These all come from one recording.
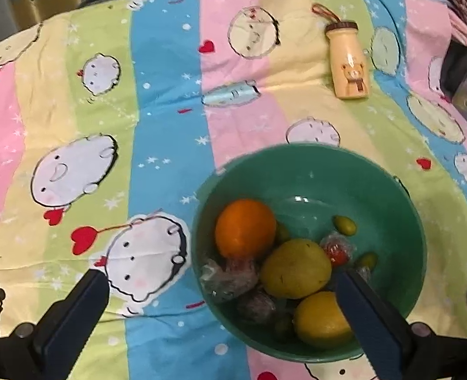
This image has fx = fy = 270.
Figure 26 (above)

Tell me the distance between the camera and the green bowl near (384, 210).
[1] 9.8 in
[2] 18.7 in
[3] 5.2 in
1
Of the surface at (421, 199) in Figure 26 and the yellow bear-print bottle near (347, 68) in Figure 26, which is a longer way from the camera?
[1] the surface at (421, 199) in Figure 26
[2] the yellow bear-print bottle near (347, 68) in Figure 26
2
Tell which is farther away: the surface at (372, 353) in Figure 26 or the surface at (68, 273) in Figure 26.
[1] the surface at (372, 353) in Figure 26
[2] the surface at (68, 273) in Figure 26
2
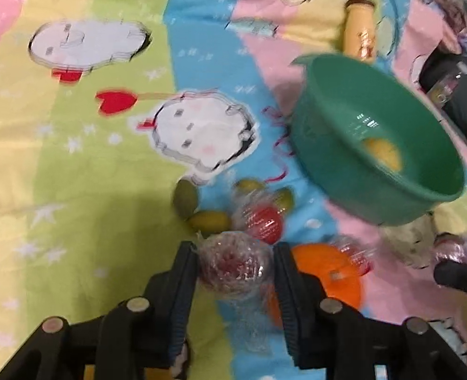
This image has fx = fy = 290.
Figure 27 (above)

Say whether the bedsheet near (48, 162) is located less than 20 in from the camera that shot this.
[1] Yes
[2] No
1
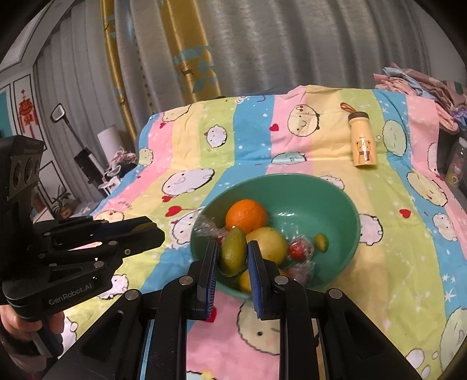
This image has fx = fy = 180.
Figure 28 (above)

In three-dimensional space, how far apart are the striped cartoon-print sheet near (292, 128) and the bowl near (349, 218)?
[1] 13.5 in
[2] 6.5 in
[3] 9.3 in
1
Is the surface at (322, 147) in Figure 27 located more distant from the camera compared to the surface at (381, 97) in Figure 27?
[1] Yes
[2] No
2
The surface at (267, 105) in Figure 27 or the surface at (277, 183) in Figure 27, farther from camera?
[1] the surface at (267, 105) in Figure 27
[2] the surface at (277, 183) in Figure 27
1
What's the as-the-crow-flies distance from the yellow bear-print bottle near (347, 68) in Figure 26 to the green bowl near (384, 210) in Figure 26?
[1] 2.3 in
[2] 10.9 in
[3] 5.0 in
2
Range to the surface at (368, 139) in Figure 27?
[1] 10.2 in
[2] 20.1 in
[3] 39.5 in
1
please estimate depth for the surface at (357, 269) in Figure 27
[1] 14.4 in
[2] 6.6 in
2
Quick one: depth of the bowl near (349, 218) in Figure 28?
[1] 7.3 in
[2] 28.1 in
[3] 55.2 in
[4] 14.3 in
1
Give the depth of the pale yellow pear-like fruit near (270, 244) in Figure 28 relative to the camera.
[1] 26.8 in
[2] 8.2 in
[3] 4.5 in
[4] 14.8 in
2
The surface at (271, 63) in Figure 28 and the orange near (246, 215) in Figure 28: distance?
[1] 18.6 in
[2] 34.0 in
2
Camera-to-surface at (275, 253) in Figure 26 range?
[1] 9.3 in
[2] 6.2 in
1
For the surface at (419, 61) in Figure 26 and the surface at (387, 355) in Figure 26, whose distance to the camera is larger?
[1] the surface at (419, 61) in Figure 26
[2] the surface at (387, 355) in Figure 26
1
